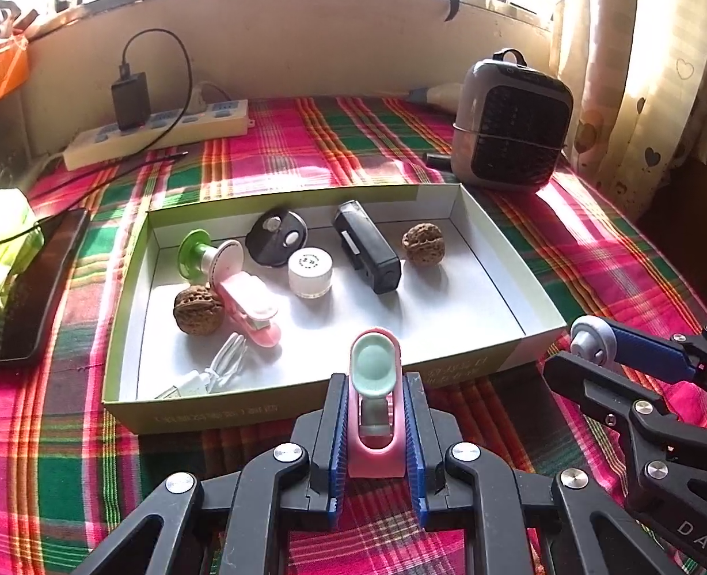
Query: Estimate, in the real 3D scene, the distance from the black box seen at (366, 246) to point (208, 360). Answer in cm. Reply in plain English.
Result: Around 11.4 centimetres, point to point.
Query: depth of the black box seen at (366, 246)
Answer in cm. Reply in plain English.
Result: It's roughly 21.6 centimetres from the lens.
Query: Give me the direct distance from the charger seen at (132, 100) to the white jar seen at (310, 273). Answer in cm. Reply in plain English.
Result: ~34.3 centimetres
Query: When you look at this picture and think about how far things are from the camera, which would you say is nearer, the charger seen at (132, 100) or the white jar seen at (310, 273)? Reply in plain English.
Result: The white jar sits closer.
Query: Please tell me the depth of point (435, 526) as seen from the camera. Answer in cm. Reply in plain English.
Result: Roughly 6.3 centimetres from the viewpoint.
